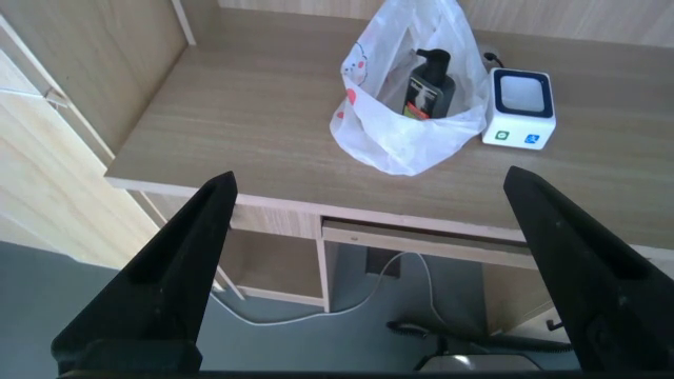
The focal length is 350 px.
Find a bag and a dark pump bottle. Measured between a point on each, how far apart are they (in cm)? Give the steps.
Bag: pixel (398, 143), depth ≈ 46.3 cm
Dark pump bottle: pixel (432, 87), depth ≈ 48.3 cm
Difference in the image plane ≈ 9.5 cm
Depth difference = 48.3 - 46.3 = 2.0 cm
Total distance = sqrt(difference in the image plane^2 + depth difference^2) = sqrt(9.5^2 + 2.0^2) = 9.7 cm
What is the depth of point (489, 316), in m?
1.071
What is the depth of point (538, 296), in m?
0.814
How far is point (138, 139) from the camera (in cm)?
55.0
